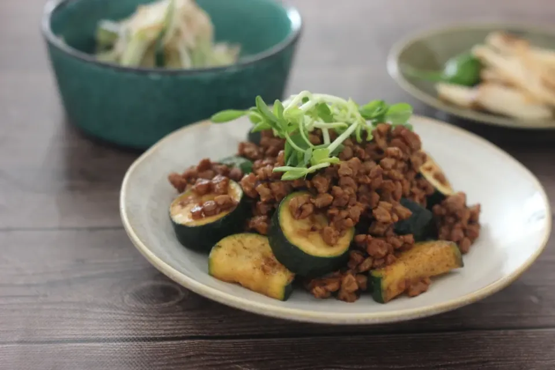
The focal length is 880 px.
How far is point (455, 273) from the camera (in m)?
0.437
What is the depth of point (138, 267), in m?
0.473
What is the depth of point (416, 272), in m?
0.428
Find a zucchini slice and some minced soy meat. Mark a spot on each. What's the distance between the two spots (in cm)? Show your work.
Zucchini slice: pixel (414, 268), depth ~ 42.7 cm
Minced soy meat: pixel (350, 202), depth ~ 42.8 cm
Gap in the image plane ~ 4.4 cm
Depth gap = 42.8 - 42.7 = 0.1 cm
Total distance = sqrt(gap in the image plane**2 + depth gap**2) = sqrt(4.4**2 + 0.1**2) = 4.4 cm
